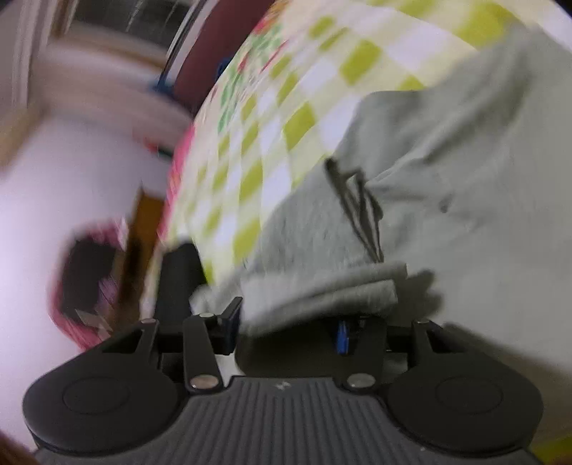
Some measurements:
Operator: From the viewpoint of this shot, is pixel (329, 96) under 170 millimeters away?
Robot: nope
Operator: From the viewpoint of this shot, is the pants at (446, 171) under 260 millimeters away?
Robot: yep
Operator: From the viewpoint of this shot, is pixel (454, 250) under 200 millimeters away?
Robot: yep
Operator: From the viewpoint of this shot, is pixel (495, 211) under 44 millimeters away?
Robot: nope
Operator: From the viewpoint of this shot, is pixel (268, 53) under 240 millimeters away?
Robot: nope
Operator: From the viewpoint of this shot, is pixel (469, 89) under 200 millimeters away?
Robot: yep
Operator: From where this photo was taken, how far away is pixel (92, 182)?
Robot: approximately 1793 millimeters
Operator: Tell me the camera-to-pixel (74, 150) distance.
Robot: approximately 1747 millimeters
